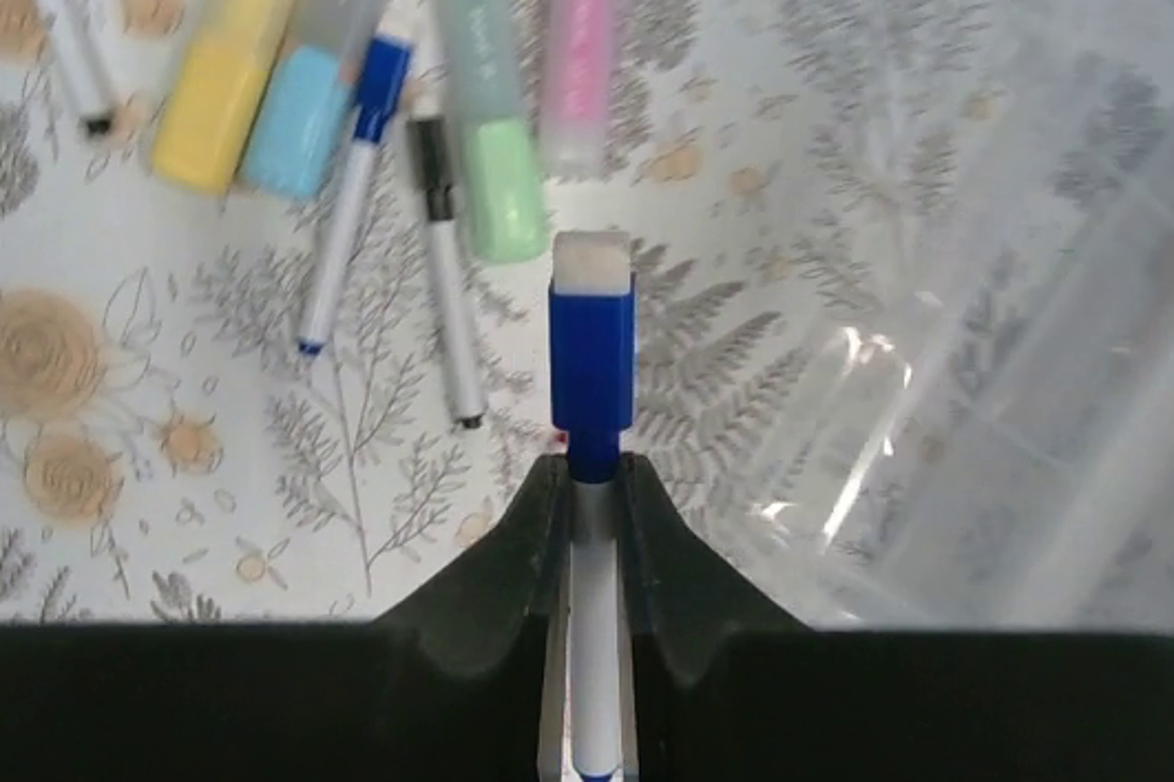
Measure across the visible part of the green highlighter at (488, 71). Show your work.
True size ≈ 2.3 cm
Edges: (448, 78), (518, 66)
Size in pixels = √((518 - 448)² + (78 - 66)²) = 71 px
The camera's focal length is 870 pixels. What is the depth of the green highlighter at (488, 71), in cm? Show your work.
Distance = focal length × true size / size in pixels = 870 × 2.3 / 71 = 28.2 cm
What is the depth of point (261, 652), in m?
0.033
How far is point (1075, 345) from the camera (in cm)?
35.0
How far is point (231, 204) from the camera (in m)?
0.279
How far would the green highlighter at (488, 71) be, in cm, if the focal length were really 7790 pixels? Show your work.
Distance = focal length × true size / size in pixels = 7790 × 2.3 / 71 = 252.4 cm
